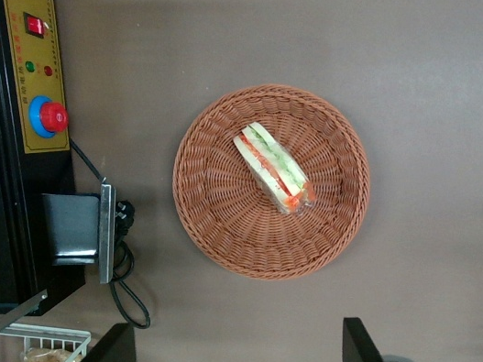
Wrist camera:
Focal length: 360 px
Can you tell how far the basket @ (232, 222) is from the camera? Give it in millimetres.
585 mm, roughly.
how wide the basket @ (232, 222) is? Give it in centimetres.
Maybe 29.2 cm.
